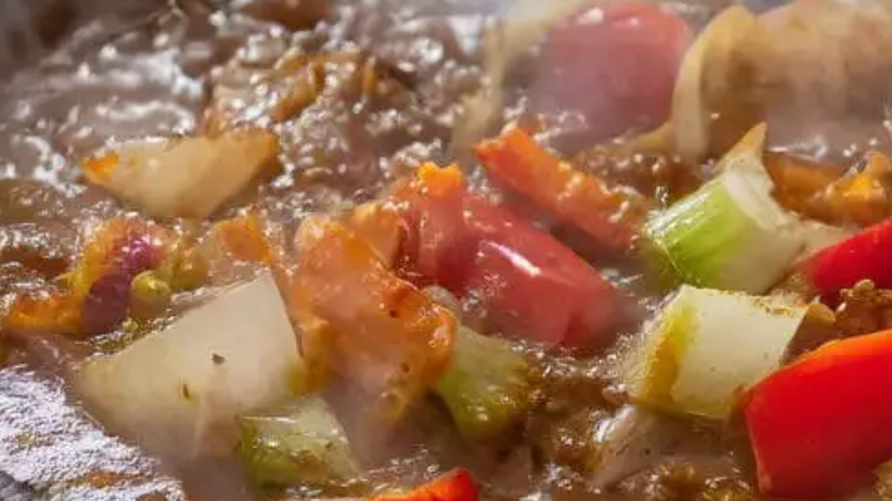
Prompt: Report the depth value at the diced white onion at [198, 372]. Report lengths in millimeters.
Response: 471 mm

